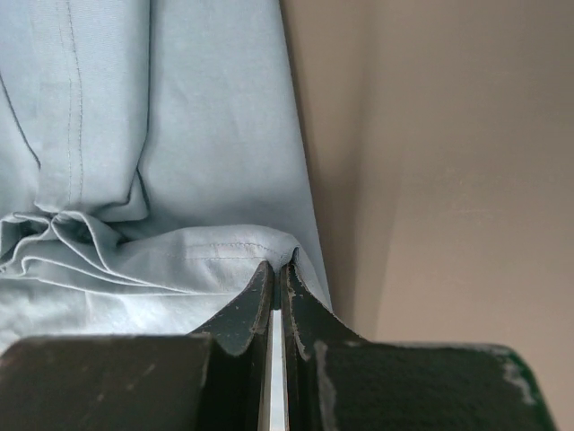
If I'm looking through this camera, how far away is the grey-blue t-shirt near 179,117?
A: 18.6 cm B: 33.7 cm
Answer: A
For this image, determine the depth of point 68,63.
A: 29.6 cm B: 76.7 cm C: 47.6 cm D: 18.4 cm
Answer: D
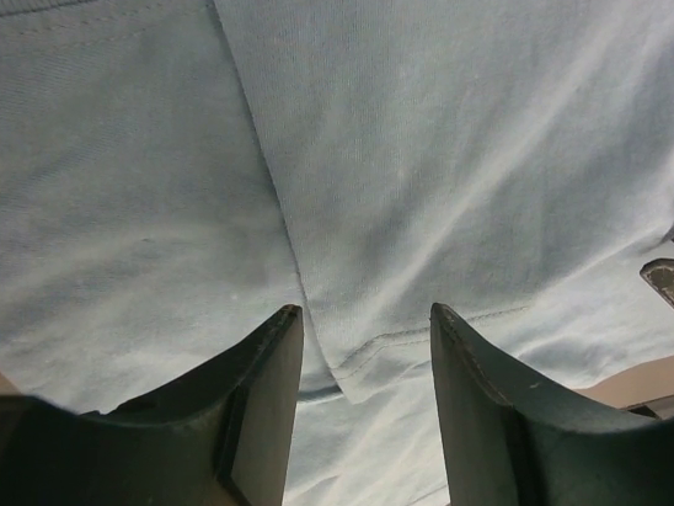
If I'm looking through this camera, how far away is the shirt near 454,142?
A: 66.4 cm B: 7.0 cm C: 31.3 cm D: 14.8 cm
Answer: D
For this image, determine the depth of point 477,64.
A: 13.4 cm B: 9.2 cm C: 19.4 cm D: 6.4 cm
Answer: A
